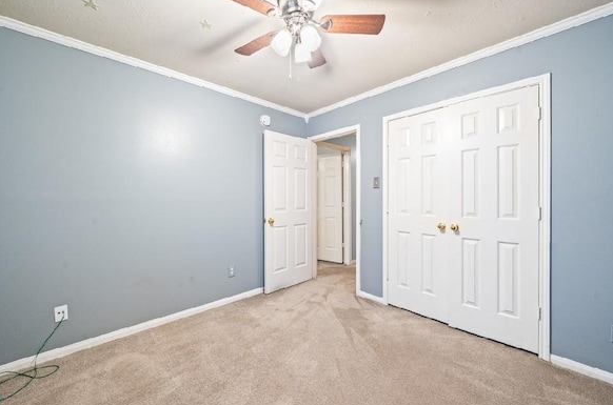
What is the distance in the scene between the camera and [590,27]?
2.15 m

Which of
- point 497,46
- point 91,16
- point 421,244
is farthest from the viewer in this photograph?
point 421,244

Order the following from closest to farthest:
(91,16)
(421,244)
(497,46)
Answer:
(91,16) < (497,46) < (421,244)

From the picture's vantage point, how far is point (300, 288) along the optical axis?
12.5ft

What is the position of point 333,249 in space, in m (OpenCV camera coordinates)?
(0.44, 0.78, 5.25)

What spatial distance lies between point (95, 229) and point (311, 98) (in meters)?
2.51

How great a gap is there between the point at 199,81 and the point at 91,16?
1070 millimetres

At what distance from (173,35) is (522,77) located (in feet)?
8.80

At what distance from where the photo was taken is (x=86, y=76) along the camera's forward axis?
2.44 meters

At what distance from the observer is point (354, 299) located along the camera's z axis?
346cm

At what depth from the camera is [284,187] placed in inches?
151

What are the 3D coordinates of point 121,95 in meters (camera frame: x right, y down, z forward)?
(-1.57, -0.91, 2.61)

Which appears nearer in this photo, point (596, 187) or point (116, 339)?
point (596, 187)

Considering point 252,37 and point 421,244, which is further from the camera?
point 421,244

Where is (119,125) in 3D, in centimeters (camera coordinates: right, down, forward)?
(-158, -65, 260)

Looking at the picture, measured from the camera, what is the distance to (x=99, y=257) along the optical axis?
251 cm

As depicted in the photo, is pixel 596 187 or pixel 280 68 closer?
pixel 596 187

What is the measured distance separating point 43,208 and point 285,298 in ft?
7.64

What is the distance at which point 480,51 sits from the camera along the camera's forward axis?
2600mm

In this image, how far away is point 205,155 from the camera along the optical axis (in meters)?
3.16

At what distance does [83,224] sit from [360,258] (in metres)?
2.64

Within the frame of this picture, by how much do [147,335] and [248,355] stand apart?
95 centimetres

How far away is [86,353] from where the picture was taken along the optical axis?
2.37 m
